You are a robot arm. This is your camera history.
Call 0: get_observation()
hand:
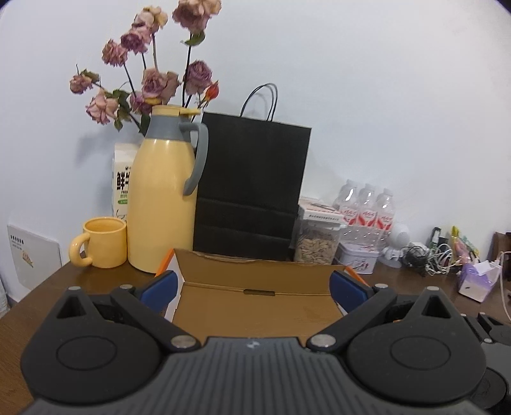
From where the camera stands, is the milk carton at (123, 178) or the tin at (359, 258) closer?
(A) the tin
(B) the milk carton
B
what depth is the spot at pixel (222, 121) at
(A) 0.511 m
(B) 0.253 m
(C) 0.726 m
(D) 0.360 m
A
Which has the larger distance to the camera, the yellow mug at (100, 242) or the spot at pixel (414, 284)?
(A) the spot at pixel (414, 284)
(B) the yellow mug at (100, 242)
A
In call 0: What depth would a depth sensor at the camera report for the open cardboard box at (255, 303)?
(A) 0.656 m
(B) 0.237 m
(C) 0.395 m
C
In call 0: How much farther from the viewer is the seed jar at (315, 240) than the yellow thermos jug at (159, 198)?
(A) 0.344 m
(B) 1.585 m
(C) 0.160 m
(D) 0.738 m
C
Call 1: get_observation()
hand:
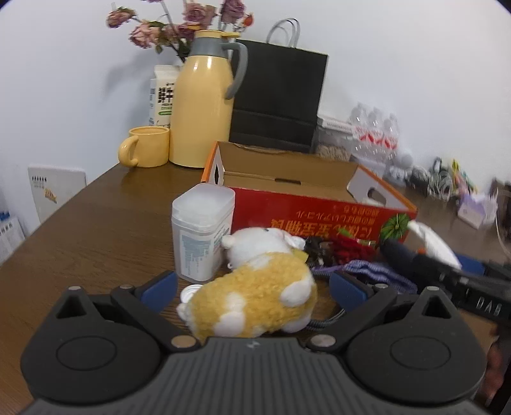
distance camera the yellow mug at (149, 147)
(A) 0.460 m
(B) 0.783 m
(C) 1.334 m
A
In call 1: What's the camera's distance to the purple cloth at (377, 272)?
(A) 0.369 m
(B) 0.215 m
B
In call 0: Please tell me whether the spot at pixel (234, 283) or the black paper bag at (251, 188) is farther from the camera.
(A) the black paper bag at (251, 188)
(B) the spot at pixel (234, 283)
A
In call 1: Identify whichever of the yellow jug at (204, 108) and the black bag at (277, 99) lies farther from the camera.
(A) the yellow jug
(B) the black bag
B
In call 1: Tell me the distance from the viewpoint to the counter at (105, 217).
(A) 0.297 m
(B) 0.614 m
A
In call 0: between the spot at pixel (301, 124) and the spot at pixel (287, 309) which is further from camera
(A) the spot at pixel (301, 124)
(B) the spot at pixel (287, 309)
A
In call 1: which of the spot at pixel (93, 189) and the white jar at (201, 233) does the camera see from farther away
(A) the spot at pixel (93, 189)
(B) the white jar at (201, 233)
A
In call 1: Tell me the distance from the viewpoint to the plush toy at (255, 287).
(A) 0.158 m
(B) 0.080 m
A
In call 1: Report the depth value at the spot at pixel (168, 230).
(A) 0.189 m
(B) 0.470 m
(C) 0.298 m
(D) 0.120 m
C
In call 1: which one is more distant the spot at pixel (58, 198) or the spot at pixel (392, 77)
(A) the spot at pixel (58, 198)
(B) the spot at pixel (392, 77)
A
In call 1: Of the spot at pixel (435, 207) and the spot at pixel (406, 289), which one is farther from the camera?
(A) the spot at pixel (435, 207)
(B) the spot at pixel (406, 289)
A
